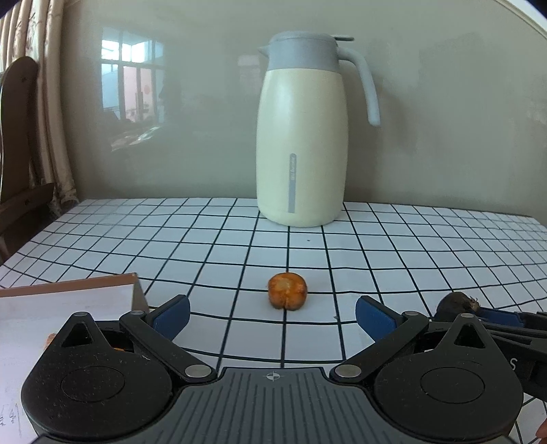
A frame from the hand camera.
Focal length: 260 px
[request] I'd like to know which is nearer the camera: the jug located at (303, 111) or the small round orange fruit located at (287, 289).
[reply] The small round orange fruit.
[request] Check whether the small round orange fruit located at (287, 289) measures more than 8 cm from side to side. Answer yes or no.
[reply] No.
[request] How far from the small round orange fruit located at (287, 289) is the jug located at (303, 111)?
[reply] Approx. 20.8 cm.
